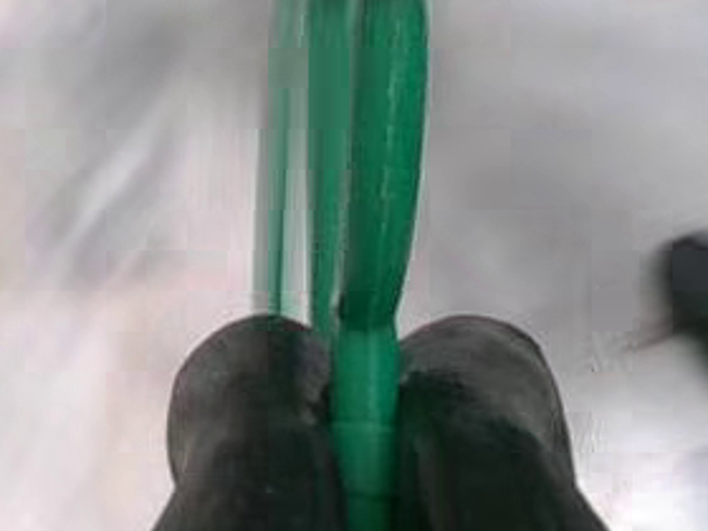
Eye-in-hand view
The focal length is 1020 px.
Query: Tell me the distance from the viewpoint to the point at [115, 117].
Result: Roughly 28.6in.
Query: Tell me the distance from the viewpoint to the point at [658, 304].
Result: Roughly 29.5in.
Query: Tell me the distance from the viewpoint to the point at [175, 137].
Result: Roughly 28.6in.
